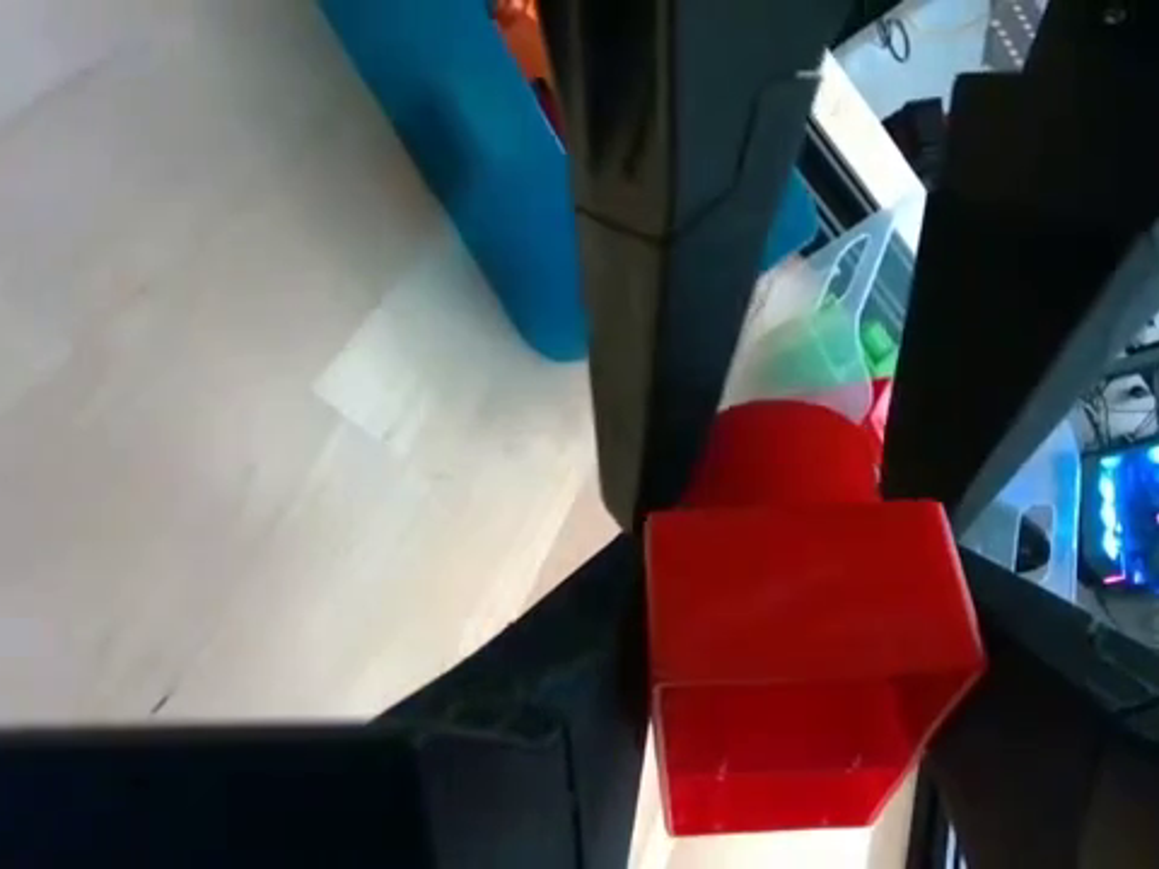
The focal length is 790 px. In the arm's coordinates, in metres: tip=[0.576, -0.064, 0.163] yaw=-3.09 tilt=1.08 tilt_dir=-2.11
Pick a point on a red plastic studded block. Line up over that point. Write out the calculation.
Red plastic studded block: pixel (812, 616)
Where the gripper would land: (293, 687)
Error right in the image ≈ -0.021 m (measured in the arm's xy plane; from this camera angle, the point appears right of the landing spot)
Error up in the image ≈ -0.015 m (measured in the arm's xy plane; from this camera angle, the point appears above the landing spot)
Image right, in the arm's axes = (cos(yaw), sin(yaw)) = (cos(-3.09), sin(-3.09)) = (-0.999, -0.052)
Image up, in the arm's axes = (-sin(yaw), cos(yaw)) = (0.052, -0.999)
Move = error right × image right + error up × image up = -0.021 × (-0.999, -0.052) + (-0.015) × (0.052, -0.999) = (0.020, 0.016) m
Goal = tip + move = (0.576, -0.064) + (0.020, 0.016) = (0.596, -0.048) m
Length of the move = √(0.020² + 0.016²) = 0.026 m
Lined up to begin with (within 0.02 m)? 0.026 ≥ 0.02, so no
